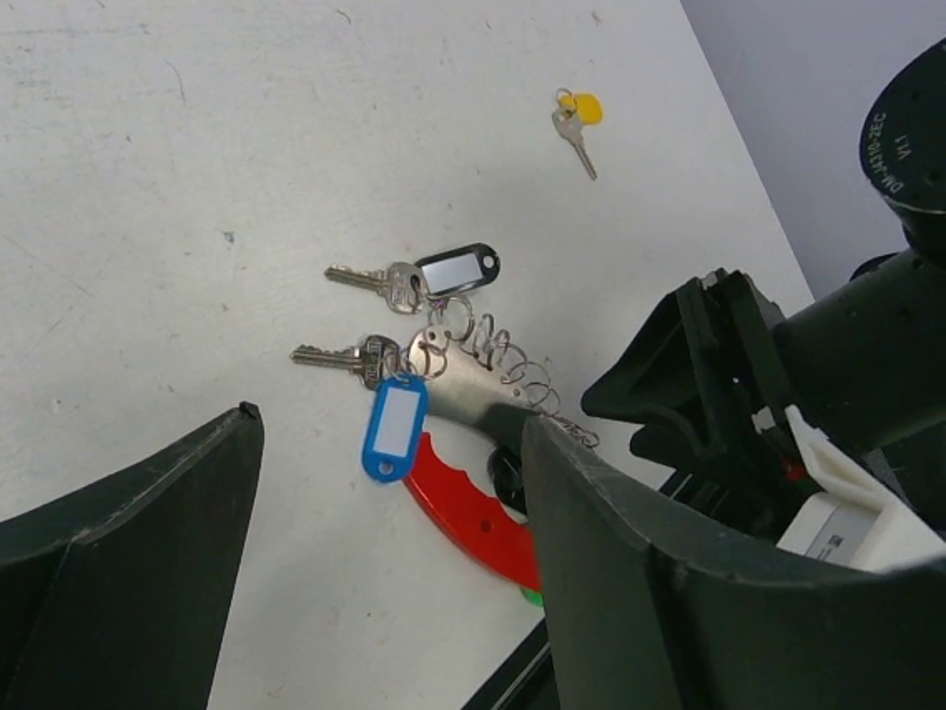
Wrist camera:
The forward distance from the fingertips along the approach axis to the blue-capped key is 82 millimeters.
